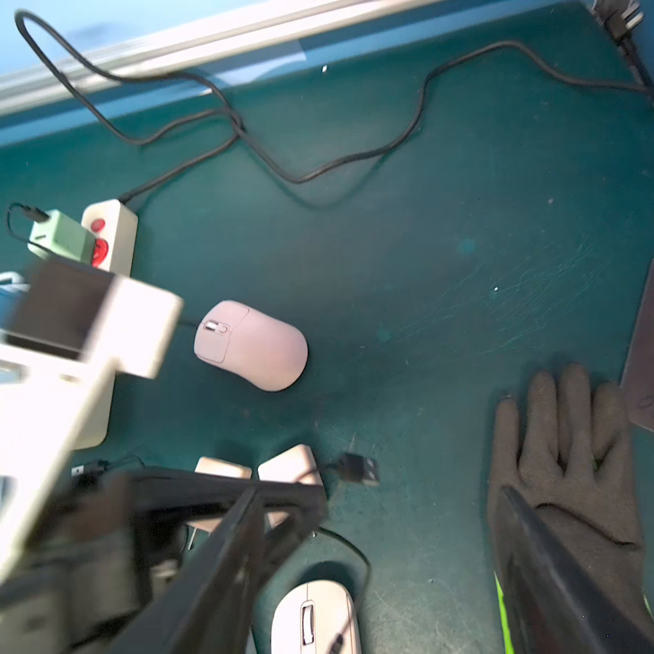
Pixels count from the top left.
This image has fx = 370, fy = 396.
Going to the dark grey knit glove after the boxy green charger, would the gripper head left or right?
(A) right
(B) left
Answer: A
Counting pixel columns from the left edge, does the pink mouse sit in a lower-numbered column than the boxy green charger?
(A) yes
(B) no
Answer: B
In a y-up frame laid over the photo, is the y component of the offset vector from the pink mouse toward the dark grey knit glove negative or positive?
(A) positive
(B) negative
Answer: B
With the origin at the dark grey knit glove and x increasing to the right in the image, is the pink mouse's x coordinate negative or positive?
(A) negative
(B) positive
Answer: A
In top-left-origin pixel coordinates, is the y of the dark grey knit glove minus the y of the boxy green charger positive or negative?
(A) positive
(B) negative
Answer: A
